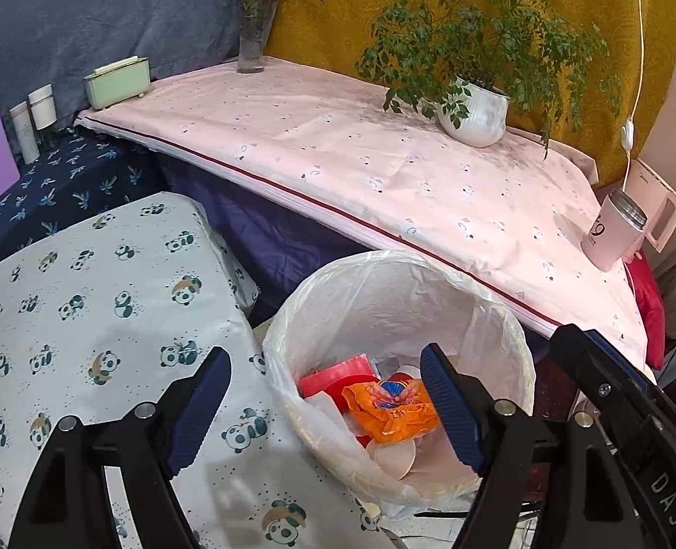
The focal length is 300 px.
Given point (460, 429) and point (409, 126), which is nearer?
point (460, 429)

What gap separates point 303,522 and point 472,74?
790mm

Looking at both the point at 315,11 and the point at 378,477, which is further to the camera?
the point at 315,11

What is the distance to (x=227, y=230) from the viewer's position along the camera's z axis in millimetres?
728

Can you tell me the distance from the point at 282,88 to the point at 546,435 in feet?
2.797

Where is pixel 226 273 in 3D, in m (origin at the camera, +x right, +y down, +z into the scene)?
(-0.126, -0.001, 0.326)

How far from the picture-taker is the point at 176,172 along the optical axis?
2.188 ft

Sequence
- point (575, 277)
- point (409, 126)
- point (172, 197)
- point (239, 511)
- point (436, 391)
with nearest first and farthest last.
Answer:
point (436, 391) < point (239, 511) < point (575, 277) < point (172, 197) < point (409, 126)

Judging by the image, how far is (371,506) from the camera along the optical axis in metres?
0.190

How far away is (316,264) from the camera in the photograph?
2.238 feet

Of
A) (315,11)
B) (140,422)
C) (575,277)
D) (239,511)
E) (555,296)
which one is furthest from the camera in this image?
(315,11)

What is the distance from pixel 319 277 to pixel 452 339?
19.2cm

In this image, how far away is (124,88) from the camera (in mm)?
550

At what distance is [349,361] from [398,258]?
140 mm

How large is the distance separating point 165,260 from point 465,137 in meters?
0.603

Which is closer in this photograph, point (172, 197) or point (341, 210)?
point (341, 210)

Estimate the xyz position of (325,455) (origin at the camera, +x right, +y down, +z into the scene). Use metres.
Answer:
(-0.008, 0.127, 0.184)

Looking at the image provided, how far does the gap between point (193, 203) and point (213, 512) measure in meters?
0.411

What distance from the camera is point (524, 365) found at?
0.250 meters

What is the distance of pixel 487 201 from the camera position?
415mm

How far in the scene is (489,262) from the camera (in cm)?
31.0

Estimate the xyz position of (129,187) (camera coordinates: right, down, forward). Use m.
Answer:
(-0.525, -0.219, 0.607)

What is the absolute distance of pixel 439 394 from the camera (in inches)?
3.87
